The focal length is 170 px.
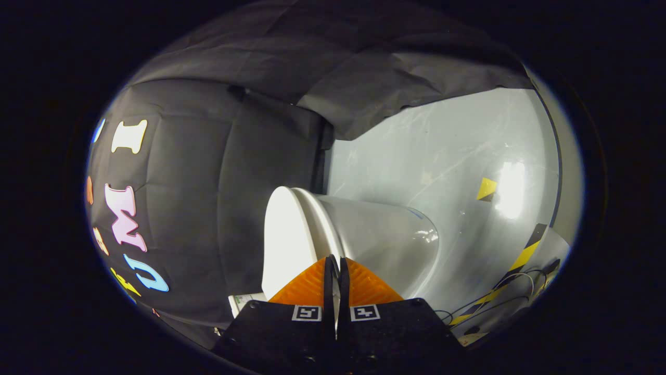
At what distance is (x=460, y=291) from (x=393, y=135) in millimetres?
665

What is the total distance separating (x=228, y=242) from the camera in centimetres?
62.4

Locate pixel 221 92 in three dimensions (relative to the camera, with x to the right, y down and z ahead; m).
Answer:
(-0.501, -0.499, 0.469)

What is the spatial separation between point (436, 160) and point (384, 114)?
351 millimetres

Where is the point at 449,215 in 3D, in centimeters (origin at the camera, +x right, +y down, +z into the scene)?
(30.9, 6.8, 40.1)

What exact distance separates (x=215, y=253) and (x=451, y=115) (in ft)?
3.66

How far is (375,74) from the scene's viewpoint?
0.49m

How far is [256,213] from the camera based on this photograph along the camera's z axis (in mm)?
691

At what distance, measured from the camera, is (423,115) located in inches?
19.24

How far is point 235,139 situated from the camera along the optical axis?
57.3 cm

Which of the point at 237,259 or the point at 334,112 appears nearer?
the point at 237,259

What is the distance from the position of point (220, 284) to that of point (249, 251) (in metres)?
0.31

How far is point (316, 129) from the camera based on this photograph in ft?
2.76

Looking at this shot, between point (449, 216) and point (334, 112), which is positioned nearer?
point (449, 216)

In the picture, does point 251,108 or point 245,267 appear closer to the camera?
point 251,108

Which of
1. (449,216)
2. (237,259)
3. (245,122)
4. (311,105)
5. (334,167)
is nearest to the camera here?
(449,216)

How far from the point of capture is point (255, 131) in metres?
0.62

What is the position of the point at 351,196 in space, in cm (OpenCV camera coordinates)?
(6.1, 1.1, 78.2)

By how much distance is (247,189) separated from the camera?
2.123ft

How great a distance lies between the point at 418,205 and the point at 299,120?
69.1 cm

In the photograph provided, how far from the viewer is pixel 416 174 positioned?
51.3cm

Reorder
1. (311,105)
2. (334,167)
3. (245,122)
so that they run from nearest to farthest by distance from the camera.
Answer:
(245,122), (311,105), (334,167)

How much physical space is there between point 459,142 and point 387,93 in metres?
0.38
